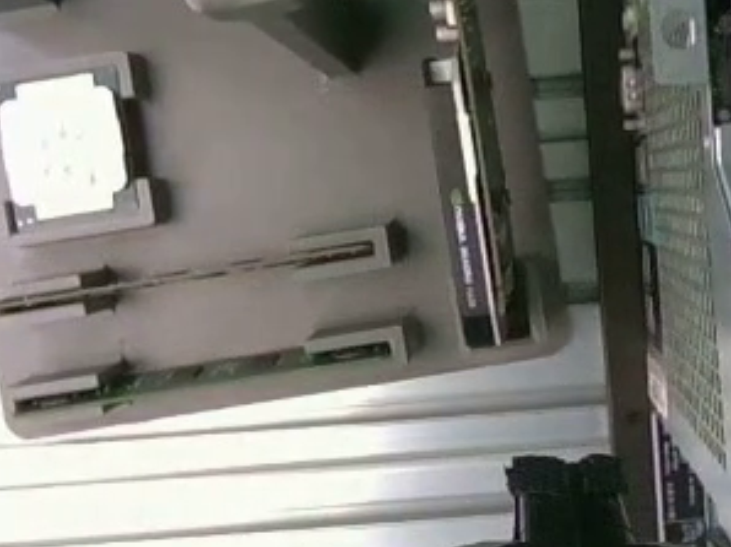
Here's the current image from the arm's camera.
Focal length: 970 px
Prompt: Less than 0.15 m between the lens and point (607, 290)? Reply YES or NO.
Response: NO

Prompt: Which is further into the scene, point (680, 33) or point (477, 141)?
Response: point (477, 141)

Prompt: quick q: point (199, 231) farther from cam than point (634, 6)? Reply YES or NO.
Response: YES

Prompt: is point (656, 6) closer than 0.13 m to the camera
Reply YES or NO.
Response: NO

